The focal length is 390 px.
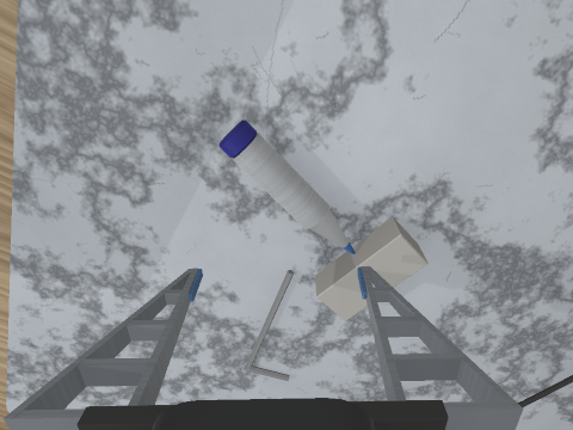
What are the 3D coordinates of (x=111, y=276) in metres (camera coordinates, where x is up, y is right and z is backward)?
(-0.034, -0.097, -0.222)

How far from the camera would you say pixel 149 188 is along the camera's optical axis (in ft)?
0.647

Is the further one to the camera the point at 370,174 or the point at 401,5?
the point at 370,174

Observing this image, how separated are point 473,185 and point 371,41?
0.088 metres

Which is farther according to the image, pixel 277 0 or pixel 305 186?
pixel 305 186

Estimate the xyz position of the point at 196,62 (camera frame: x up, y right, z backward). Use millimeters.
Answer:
(66, -39, -170)

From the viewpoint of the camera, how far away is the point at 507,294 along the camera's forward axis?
22.1 cm

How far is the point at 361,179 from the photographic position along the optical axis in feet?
0.629

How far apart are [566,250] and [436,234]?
0.250 feet

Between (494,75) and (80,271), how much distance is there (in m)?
0.234

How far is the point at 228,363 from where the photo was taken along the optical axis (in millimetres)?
251

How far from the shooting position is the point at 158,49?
0.168 m

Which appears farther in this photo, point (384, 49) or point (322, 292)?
point (322, 292)

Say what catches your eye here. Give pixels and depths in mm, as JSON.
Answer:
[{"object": "block", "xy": [376, 253], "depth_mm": 188}, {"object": "hex key", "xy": [264, 332], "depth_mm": 234}, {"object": "marker", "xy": [282, 182], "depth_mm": 176}]

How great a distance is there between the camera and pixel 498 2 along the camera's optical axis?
6.09 inches

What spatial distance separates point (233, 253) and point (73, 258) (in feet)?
0.285

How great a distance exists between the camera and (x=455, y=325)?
23.3cm

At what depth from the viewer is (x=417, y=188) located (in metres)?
0.193
